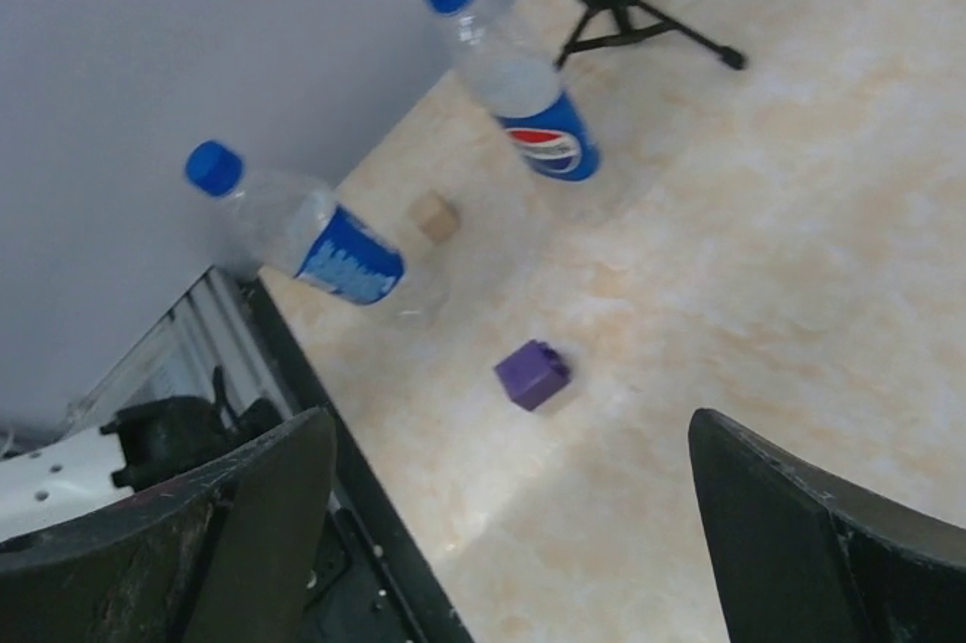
In the horizontal range covered by the purple cube at (535, 372) and the bottle at (305, 236), is the bottle at (305, 236) at the right or left end?
[A] left
[B] right

A

Were the purple cube at (535, 372) swapped with the bottle at (305, 236), would the purple cube at (535, 372) move toward the right side of the frame?
[A] no
[B] yes

A

